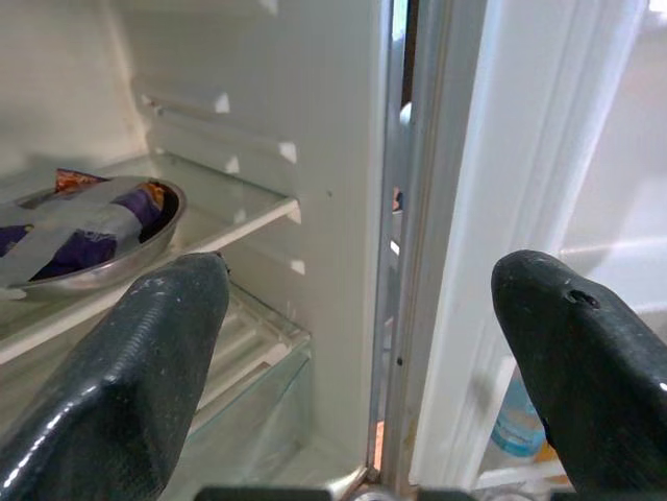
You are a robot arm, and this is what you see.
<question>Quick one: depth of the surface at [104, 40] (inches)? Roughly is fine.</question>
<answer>The surface at [104, 40] sits about 18 inches away.</answer>
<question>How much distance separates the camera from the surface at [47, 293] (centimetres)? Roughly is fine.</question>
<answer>27 centimetres, roughly.</answer>
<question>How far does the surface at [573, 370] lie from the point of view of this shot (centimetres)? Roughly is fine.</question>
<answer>About 7 centimetres.</answer>
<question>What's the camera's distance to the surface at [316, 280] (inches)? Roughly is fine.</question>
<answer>Roughly 17 inches.</answer>
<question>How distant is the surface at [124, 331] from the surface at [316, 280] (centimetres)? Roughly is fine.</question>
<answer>About 38 centimetres apart.</answer>
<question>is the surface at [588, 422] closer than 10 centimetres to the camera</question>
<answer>Yep</answer>
